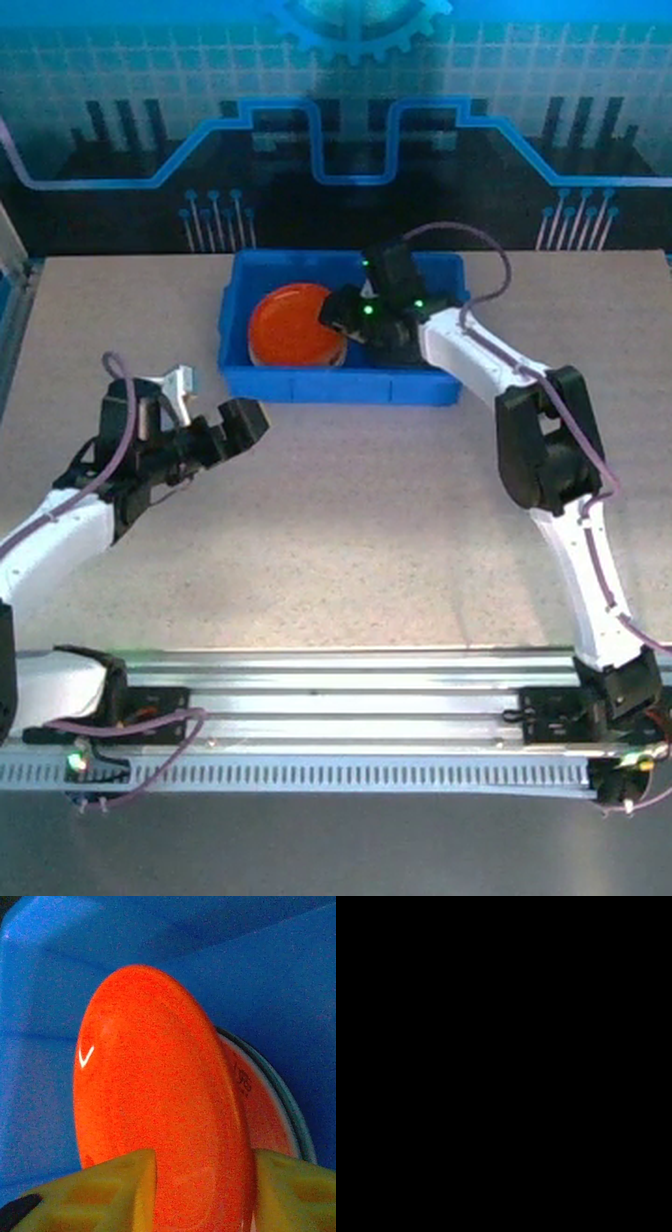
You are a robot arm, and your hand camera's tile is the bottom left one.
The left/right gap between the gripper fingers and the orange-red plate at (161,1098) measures 1.8cm to the left.
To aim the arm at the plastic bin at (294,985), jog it 4.8cm to the right and 3.8cm up.
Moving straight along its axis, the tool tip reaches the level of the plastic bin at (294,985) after 8.2cm.
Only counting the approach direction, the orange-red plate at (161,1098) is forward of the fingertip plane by 4.2cm.
